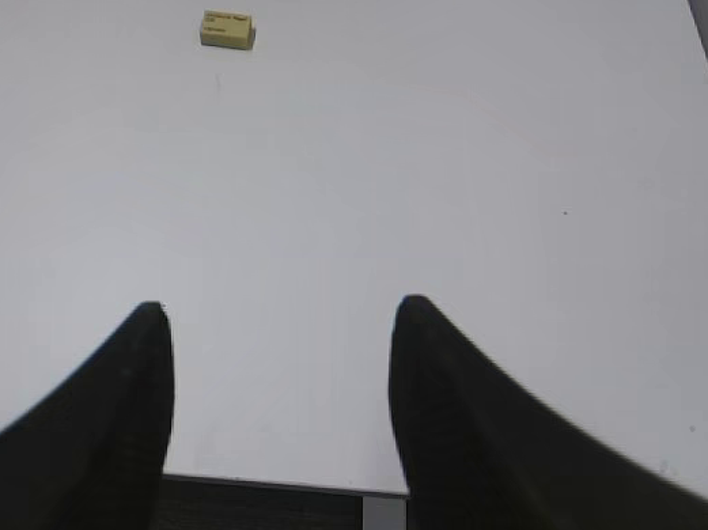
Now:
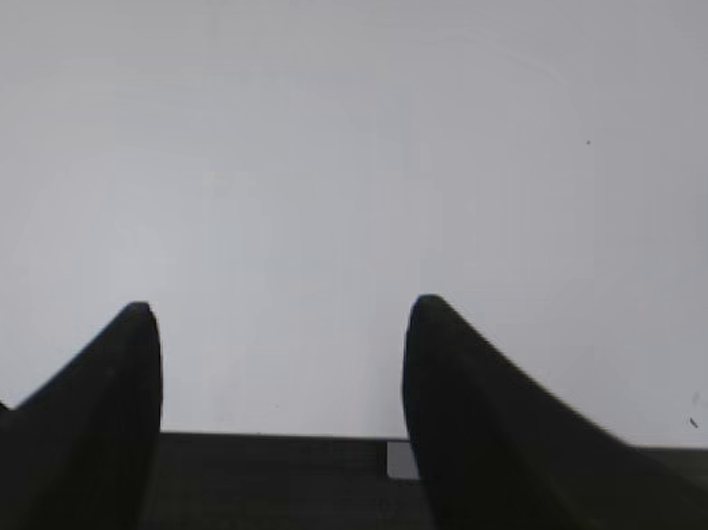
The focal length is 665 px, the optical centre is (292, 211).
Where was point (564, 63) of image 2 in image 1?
[548, 135]
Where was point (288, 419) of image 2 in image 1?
[271, 464]
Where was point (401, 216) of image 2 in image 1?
[390, 269]
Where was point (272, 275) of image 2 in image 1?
[262, 320]
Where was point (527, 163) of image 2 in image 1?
[512, 226]
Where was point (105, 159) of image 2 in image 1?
[106, 200]
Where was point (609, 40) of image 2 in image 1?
[590, 116]
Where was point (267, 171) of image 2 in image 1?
[262, 220]
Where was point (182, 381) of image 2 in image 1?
hidden
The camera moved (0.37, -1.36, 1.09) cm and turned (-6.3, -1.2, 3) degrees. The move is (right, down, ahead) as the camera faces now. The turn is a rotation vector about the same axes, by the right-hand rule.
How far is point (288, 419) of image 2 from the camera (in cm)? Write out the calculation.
Same point in image 1: (271, 464)
Lens distortion: small
Without the rotation = (271, 464) rotated by (6.3, 1.2, -3) degrees = (296, 384)
Parallax in y = 384 − 419 = -35 px
Pixels from centre = 384 − 211 = 173 px
Depth = (focal length × move down − pixels from centre × move ahead) / parallax = (665 × (-1.36) − 173 × 1.09) / (-35) = (-904.4 − 188.57) / (-35) = -1092.97 / (-35) = 31.2 cm
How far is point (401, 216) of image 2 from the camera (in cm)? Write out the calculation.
Same point in image 1: (390, 269)
Lens distortion: small
Without the rotation = (390, 269) rotated by (6.3, 1.2, -3) degrees = (405, 190)
Parallax in y = 190 − 216 = -26 px
Pixels from centre = 190 − 211 = -21 px
Depth = (focal length × move down − pixels from centre × move ahead) / parallax = (665 × (-1.36) − (-21) × 1.09) / (-26) = (-904.4 − (-22.89)) / (-26) = -881.51 / (-26) = 33.9 cm
